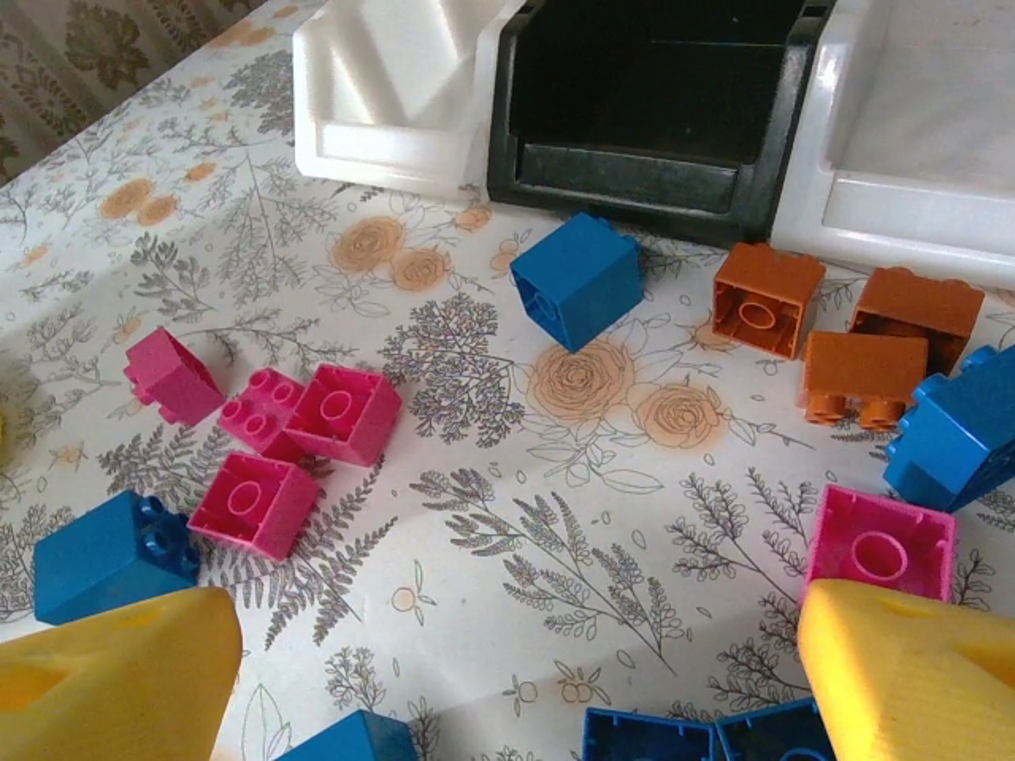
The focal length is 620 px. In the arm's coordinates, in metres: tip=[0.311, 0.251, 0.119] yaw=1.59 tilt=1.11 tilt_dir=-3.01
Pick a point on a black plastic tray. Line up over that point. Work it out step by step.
Black plastic tray: pixel (646, 111)
Going straight down, the gripper lands at: (596, 711)
Offset right in the picture ~ 0.053 m
Offset up in the picture ~ 0.276 m
Picture right, in the arm's axes = (cos(yaw), sin(yaw)) = (cos(1.59), sin(1.59)) = (-0.019, 1.000)
Picture up, in the arm's axes = (-sin(yaw), cos(yaw)) = (-1.000, -0.019)
Move = offset right * picture right + offset up * picture up = 0.053 * (-0.019, 1.000) + 0.276 * (-1.000, -0.019) = (-0.277, 0.048) m
Goal = tip + move = (0.311, 0.251) + (-0.277, 0.048) = (0.034, 0.299) m
Distance to move = sqrt((-0.277)**2 + 0.048**2) = 0.281 m
Lined up to begin with (within 0.02 m)? 0.281 >= 0.02, so no
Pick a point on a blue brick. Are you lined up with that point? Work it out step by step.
Blue brick: pixel (579, 276)
Going straight down, the gripper lands at: (596, 711)
Offset right in the picture ~ 0.010 m (as if seen from straight overhead; perspective puts the point's pixel left of the landing spot)
Offset up in the picture ~ 0.142 m
Picture right, in the arm's axes = (cos(yaw), sin(yaw)) = (cos(1.59), sin(1.59)) = (-0.019, 1.000)
Picture up, in the arm's axes = (-sin(yaw), cos(yaw)) = (-1.000, -0.019)
Move = offset right * picture right + offset up * picture up = 0.010 * (-0.019, 1.000) + 0.142 * (-1.000, -0.019) = (-0.142, 0.007) m
Goal = tip + move = (0.311, 0.251) + (-0.142, 0.007) = (0.169, 0.258) m
Distance to move = sqrt((-0.142)**2 + 0.007**2) = 0.142 m
Lined up (within 0.02 m)? 0.142 >= 0.02, so no
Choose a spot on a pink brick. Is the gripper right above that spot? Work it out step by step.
Pink brick: pixel (167, 376)
Going straight down, the gripper lands at: (596, 711)
Offset right in the picture ~ -0.165 m
Offset up in the picture ~ 0.132 m
Picture right, in the arm's axes = (cos(yaw), sin(yaw)) = (cos(1.59), sin(1.59)) = (-0.019, 1.000)
Picture up, in the arm's axes = (-sin(yaw), cos(yaw)) = (-1.000, -0.019)
Move = offset right * picture right + offset up * picture up = -0.165 * (-0.019, 1.000) + 0.132 * (-1.000, -0.019) = (-0.129, -0.168) m
Goal = tip + move = (0.311, 0.251) + (-0.129, -0.168) = (0.182, 0.083) m
Distance to move = sqrt((-0.129)**2 + (-0.168)**2) = 0.212 m
Lined up (within 0.02 m)? 0.212 >= 0.02, so no
